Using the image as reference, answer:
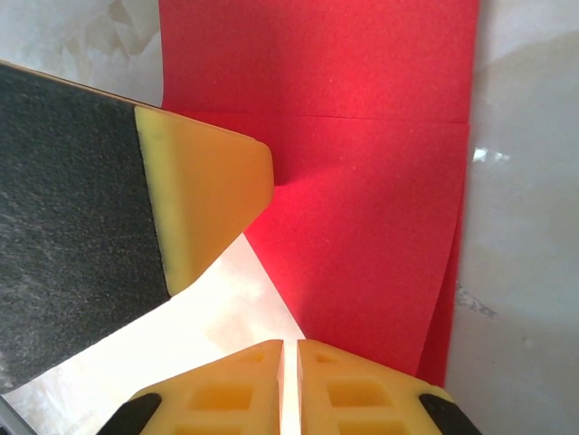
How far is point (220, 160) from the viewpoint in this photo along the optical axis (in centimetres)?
7.2

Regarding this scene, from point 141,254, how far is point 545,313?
0.246 ft

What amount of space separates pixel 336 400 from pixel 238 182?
0.05 m

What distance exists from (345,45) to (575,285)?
0.217 feet

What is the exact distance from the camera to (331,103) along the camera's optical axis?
0.275ft

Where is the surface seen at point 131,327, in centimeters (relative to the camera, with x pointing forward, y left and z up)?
(16.4, 7.4, -4.9)

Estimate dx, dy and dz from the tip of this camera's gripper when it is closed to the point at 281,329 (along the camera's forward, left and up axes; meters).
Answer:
(0.015, 0.003, 0.002)

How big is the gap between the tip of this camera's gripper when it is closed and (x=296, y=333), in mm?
12

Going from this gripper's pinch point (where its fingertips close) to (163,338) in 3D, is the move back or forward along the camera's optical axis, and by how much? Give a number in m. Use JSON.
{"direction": "forward", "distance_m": 0.056}

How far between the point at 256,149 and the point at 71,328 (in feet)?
0.17

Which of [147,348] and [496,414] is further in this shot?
[147,348]

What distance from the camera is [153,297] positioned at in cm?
6.1

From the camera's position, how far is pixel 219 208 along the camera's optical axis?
0.07 metres

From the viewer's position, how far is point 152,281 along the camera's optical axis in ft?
0.20

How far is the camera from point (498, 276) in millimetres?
71

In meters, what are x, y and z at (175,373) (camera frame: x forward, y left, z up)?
(0.150, 0.049, -0.064)

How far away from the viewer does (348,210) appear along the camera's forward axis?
0.282 ft

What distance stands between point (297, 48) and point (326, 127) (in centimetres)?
2.1

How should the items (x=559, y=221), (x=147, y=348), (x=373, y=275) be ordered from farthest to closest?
(x=147, y=348) → (x=373, y=275) → (x=559, y=221)

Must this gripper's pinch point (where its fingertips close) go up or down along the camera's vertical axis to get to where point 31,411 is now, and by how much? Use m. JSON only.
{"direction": "down", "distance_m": 0.124}

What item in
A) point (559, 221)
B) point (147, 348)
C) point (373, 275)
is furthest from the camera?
point (147, 348)

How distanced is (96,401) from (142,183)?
0.672ft

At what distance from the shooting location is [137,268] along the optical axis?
5.8 centimetres

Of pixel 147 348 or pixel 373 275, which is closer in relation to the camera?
pixel 373 275

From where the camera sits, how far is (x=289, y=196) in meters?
0.10

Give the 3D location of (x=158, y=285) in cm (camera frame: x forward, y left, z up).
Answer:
(6.1, 2.3, -1.1)

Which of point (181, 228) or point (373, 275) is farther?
point (373, 275)
